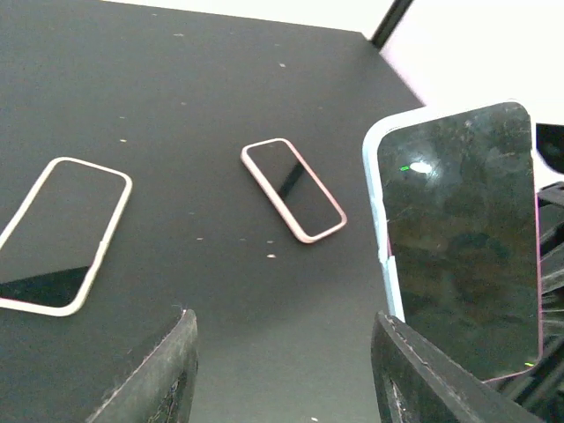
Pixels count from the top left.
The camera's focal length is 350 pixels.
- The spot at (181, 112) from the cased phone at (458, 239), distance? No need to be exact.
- about 391mm
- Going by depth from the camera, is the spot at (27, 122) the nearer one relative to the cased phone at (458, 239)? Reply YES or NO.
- NO
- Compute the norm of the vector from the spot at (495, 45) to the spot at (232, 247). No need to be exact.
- about 638mm
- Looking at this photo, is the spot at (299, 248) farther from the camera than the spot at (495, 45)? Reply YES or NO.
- NO
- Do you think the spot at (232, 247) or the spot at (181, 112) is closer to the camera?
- the spot at (232, 247)
